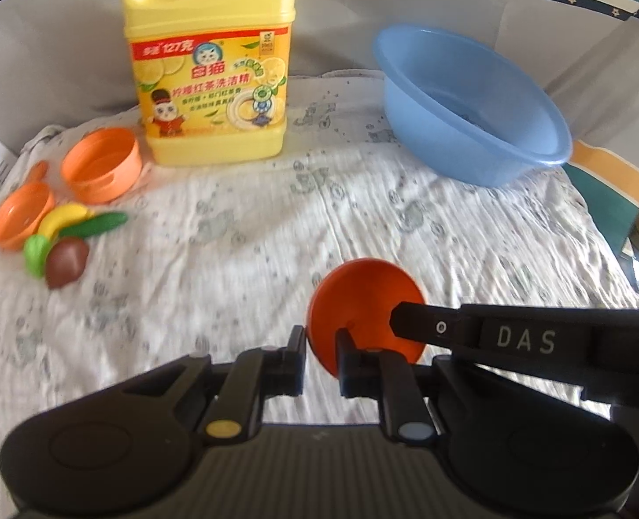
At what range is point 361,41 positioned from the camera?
37.8cm

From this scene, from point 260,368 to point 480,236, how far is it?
11.46 inches

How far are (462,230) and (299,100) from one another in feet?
0.81

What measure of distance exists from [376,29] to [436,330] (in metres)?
0.43

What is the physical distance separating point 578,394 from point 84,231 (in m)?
0.49

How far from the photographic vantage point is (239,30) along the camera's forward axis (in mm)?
211

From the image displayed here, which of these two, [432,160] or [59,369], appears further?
[432,160]

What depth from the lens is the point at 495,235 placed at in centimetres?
31.3

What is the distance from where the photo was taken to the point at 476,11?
0.33 m

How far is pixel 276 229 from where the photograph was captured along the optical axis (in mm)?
284

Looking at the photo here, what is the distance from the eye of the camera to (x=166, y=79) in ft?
0.76

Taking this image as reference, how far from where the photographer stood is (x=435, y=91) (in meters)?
0.43

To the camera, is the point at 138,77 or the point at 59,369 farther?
the point at 138,77

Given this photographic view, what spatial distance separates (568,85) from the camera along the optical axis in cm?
38.9

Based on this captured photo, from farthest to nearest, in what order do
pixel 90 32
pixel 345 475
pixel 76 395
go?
pixel 90 32, pixel 76 395, pixel 345 475

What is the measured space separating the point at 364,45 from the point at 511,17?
241 mm

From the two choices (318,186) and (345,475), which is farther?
(318,186)

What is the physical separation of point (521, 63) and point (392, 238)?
40.9 cm

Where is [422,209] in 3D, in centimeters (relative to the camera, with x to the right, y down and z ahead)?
(10.5, -5.1, 32.1)

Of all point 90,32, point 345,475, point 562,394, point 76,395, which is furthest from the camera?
point 90,32

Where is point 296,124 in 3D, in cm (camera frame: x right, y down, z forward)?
(-2.8, -16.0, 36.4)

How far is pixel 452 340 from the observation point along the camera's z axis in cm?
10.2

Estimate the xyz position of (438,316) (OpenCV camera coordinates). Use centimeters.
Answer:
(4.4, 2.1, 11.4)
